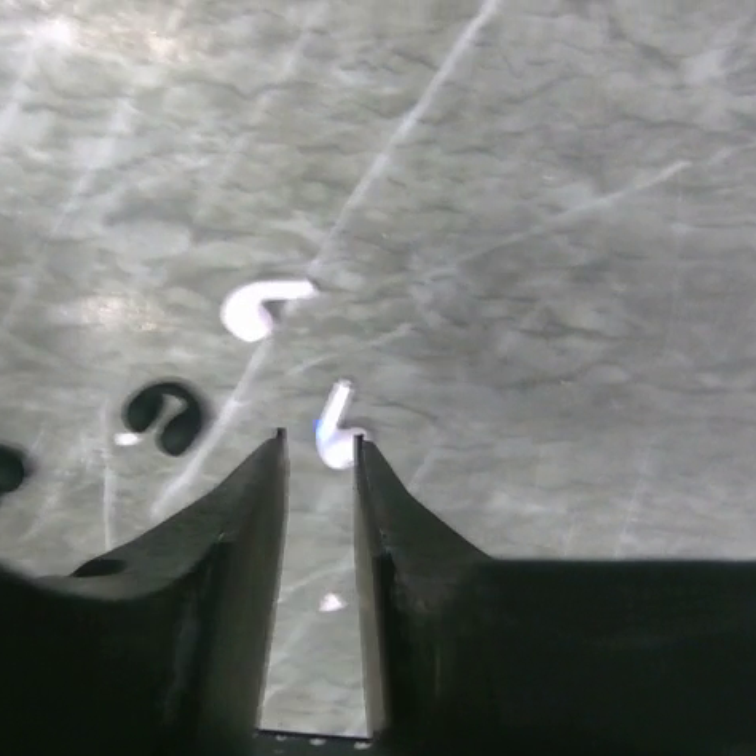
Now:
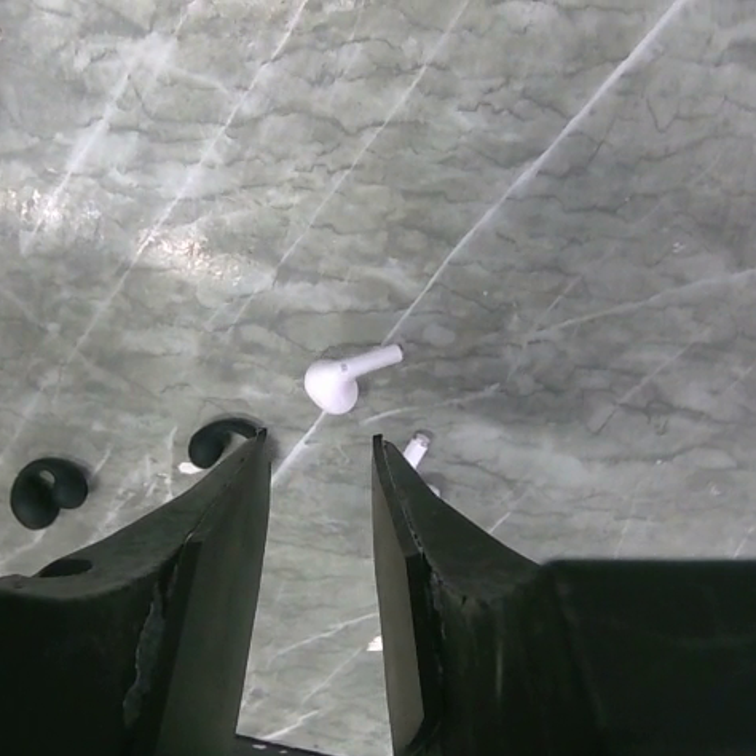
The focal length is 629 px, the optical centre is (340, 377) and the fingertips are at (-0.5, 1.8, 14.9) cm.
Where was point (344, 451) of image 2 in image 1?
[274, 404]
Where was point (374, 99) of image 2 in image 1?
[264, 64]
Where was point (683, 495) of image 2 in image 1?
[590, 413]
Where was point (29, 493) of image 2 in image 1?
out of view
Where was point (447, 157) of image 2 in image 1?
[335, 112]
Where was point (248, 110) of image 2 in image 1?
[150, 82]
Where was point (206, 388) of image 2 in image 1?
[135, 354]
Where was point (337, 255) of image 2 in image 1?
[246, 212]
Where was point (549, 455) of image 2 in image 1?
[465, 387]
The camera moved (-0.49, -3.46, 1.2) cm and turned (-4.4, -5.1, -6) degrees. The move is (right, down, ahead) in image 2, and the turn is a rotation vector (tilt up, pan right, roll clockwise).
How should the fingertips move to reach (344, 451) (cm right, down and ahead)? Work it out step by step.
Same point in image 1: (274, 404)
Lens distortion: small
With the camera's turn undone = (274, 404) rotated by (4.4, 5.1, 6) degrees = (330, 352)
Shift in y = 352 - 451 = -99 px
Pixels from centre = 352 - 377 = -25 px
Depth = (focal length * move down - pixels from centre * move ahead) / shift = (629 * (-3.46) - (-25) * 1.2) / (-99) = (-2176.34 - (-30)) / (-99) = -2146.34 / (-99) = 21.7 cm
Right of the camera = (x - centre x) * depth / focal length = (344 - 340) * 21.7 / 629 = 0.1 cm
Down from the camera = (y - centre y) * depth / focal length = (451 - 377) * 21.7 / 629 = 2.6 cm
Offset = (right, down, depth) - fingertips = (0.1, 2.6, 21.7) - (-0.5, 1.8, 14.9) = (0.6, 0.8, 6.8) cm
Between the fingers? no
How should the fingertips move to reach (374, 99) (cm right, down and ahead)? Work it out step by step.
Same point in image 1: (264, 64)
Lens distortion: small
With the camera's turn undone = (264, 64) rotated by (4.4, 5.1, 6) degrees = (355, -1)
Shift in y = -1 - 99 = -100 px
Pixels from centre = -1 - 377 = -378 px
Depth = (focal length * move down - pixels from centre * move ahead) / shift = (629 * (-3.46) - (-378) * 1.2) / (-100) = (-2176.34 - (-453.6)) / (-100) = -1722.74 / (-100) = 17.2 cm
Right of the camera = (x - centre x) * depth / focal length = (374 - 340) * 17.2 / 629 = 0.9 cm
Down from the camera = (y - centre y) * depth / focal length = (99 - 377) * 17.2 / 629 = -7.6 cm
Offset = (right, down, depth) - fingertips = (0.9, -7.6, 17.2) - (-0.5, 1.8, 14.9) = (1.4, -9.4, 2.3) cm
Between the fingers? no
